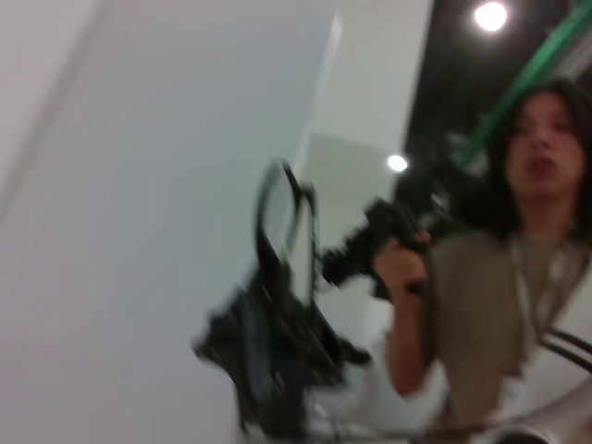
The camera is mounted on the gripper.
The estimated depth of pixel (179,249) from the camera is 78 cm.
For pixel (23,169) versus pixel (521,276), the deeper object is pixel (521,276).
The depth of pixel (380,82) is 212 cm.
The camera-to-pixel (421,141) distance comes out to 458 cm.
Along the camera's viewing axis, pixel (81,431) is 68 cm out.
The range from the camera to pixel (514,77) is 361 cm.
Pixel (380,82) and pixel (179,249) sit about 154 cm from each other.
